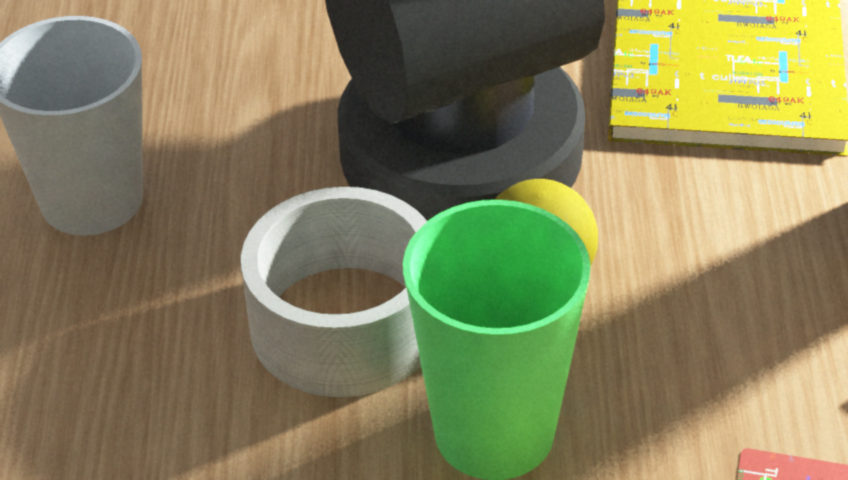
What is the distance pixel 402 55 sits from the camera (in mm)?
807

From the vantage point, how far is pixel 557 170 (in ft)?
2.907

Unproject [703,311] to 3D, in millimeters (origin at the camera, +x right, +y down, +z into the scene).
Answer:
(135, 35, 854)

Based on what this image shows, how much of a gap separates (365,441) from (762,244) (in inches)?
9.10

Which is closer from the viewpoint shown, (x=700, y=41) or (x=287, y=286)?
(x=287, y=286)

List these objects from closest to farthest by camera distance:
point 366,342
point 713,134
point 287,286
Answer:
1. point 366,342
2. point 287,286
3. point 713,134

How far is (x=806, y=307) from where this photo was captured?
2.803 feet

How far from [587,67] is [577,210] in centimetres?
17.6

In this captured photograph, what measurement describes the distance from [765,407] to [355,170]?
9.38 inches

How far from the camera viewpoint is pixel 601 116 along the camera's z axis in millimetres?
957

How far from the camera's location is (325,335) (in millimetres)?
790

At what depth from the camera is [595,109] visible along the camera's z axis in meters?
0.961

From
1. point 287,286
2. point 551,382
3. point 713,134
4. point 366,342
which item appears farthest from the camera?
point 713,134

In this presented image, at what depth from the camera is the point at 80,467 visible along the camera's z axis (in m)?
0.794

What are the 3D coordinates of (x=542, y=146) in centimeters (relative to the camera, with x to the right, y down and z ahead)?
(6.0, -4.7, 88.8)

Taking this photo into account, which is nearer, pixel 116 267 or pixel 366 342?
pixel 366 342

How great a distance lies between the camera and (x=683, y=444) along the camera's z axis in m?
0.796

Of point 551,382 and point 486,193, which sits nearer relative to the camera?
point 551,382

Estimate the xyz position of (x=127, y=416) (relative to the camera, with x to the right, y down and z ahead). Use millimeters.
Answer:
(-137, 81, 814)

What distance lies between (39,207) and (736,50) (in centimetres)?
38.6

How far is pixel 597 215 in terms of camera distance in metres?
0.902

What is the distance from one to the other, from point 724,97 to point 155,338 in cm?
33.1

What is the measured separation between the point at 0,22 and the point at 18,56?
0.160 meters
